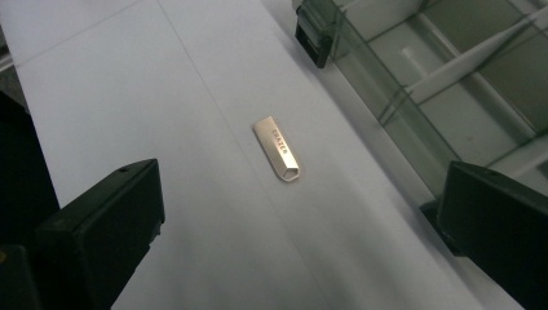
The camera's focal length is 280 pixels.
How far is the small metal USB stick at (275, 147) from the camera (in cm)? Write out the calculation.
Actual size ≈ 3.9 cm
Endpoints: (260, 120), (293, 180)
Size in pixels = √((293 − 260)² + (180 − 120)²) = 68 px
Distance from the camera = focal length × actual size ÷ size in pixels = 280 × 3.9 ÷ 68 = 16.1 cm
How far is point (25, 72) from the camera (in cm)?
18.7
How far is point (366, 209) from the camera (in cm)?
14.4
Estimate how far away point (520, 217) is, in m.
0.066
